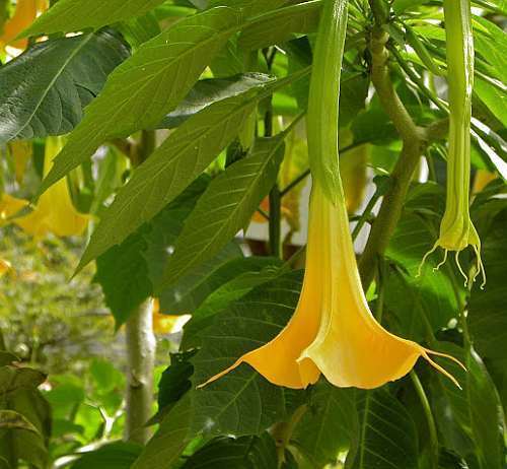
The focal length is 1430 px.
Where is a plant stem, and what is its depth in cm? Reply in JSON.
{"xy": [140, 343], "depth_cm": 163.8}
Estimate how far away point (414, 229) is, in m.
1.28
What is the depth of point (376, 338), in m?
0.82
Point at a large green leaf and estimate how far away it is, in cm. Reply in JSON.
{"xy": [173, 166], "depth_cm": 101.2}
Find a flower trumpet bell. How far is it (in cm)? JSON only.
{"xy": [333, 320], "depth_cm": 81.9}
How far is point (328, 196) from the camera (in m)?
0.85
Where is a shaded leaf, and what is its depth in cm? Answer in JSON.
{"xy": [226, 206], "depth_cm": 110.7}
